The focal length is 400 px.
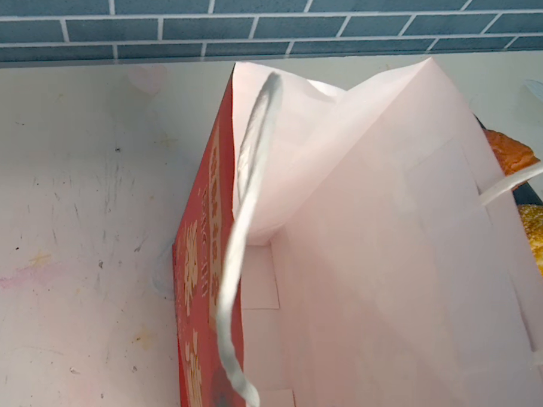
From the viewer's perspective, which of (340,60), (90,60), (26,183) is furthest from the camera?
(340,60)

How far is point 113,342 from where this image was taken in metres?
0.377

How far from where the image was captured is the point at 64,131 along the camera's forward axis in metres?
0.449

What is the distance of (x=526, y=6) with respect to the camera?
645 millimetres

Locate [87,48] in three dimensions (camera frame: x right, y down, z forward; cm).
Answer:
(-24.1, -19.0, 48.2)

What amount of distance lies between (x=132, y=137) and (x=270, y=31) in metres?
0.228

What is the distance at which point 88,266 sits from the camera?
1.302 feet

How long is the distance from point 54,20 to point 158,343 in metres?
0.373

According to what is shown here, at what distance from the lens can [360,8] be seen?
558 millimetres

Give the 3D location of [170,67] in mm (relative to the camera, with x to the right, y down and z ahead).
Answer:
(-140, -172, 528)

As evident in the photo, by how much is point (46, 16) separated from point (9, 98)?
4.23 inches

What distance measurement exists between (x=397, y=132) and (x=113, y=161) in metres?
0.326

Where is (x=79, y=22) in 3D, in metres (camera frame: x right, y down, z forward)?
(-0.234, -0.207, 0.447)

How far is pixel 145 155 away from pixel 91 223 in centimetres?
10.3

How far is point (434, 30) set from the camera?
0.638 m

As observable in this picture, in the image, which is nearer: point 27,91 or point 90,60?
point 27,91

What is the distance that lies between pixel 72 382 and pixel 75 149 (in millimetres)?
244

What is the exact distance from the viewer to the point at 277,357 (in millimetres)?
410

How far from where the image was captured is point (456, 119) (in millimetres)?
223

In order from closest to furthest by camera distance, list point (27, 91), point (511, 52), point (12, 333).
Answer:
point (12, 333) < point (27, 91) < point (511, 52)

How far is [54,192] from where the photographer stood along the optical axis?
0.416 metres

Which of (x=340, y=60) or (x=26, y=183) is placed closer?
(x=26, y=183)
